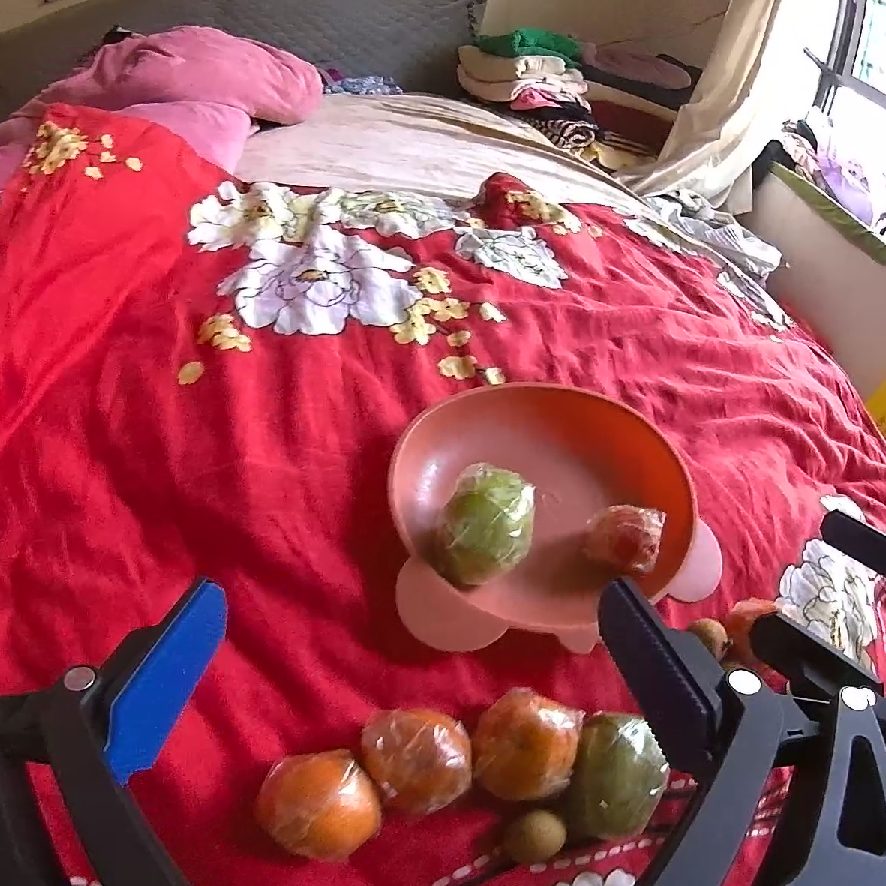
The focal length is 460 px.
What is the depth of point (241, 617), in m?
0.170
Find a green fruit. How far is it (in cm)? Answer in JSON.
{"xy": [484, 525], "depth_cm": 18.2}
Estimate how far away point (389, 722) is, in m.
0.139
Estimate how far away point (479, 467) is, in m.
0.200
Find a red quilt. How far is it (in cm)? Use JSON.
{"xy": [111, 430], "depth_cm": 21.3}
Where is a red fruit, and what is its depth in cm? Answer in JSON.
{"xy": [625, 539], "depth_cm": 19.1}
